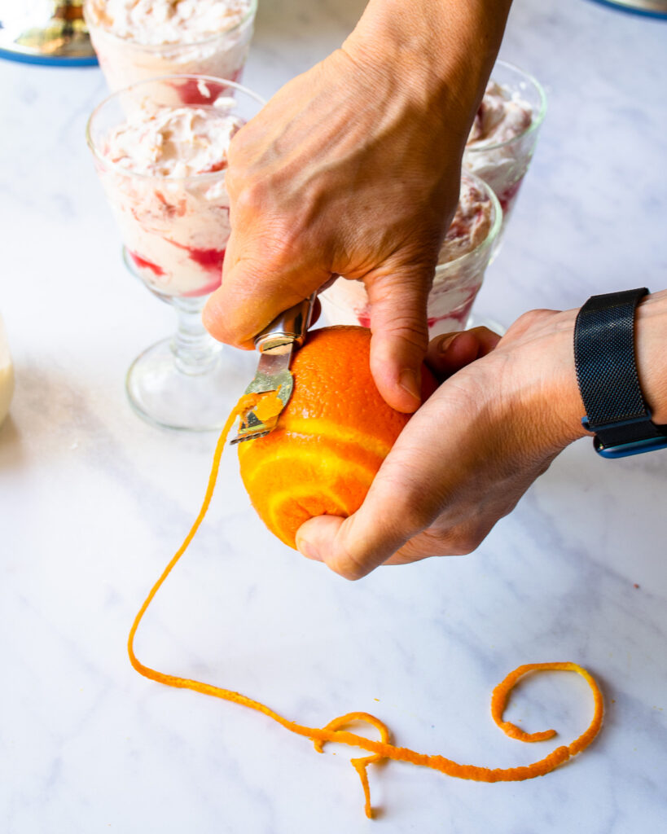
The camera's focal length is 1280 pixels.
[request] What is the true length of the whipped cream dessert at pixel x=173, y=193, not its size in pixels? Roughly is fine.
[reply] approximately 78mm
[request] Next: overall length of the dessert glass at pixel x=177, y=256. Roughly is fine.
[reply] approximately 155mm
[request] Guess the length of the orange. Roughly is fine.
[reply] approximately 78mm
